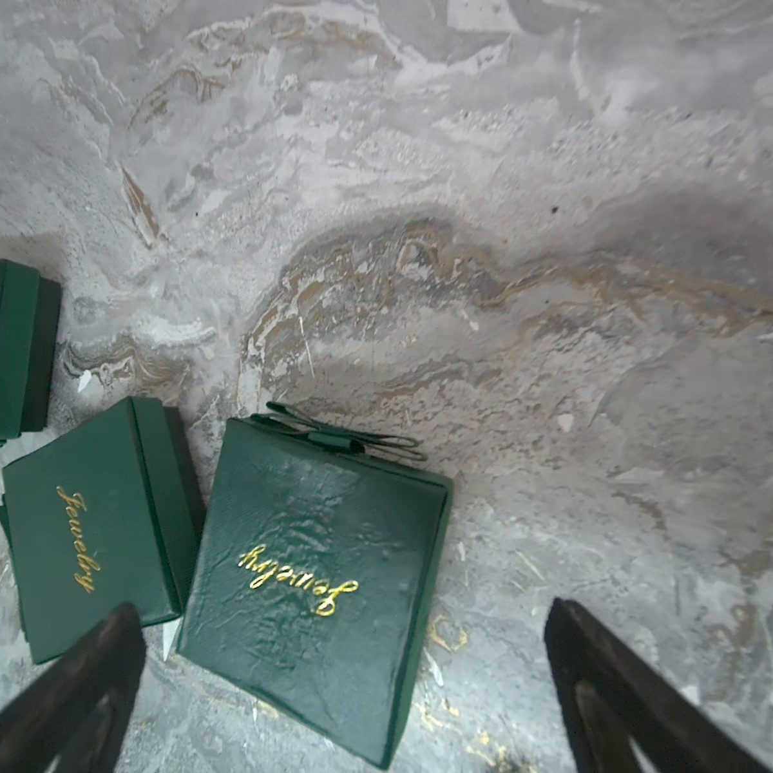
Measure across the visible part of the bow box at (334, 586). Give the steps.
True size ≈ 8.6 cm
Edges: (198, 556), (428, 608)
Apparent size = sqrt((428 - 198)^2 + (608 - 556)^2) = 236 px
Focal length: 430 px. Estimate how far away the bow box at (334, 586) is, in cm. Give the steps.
Depth = focal length * true size / apparent size = 430 * 8.6 / 236 = 15.7 cm
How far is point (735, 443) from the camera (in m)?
0.141
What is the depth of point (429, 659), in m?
0.167
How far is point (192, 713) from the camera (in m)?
0.200
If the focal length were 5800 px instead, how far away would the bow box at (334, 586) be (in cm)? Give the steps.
Depth = focal length * true size / apparent size = 5800 * 8.6 / 236 = 211.4 cm
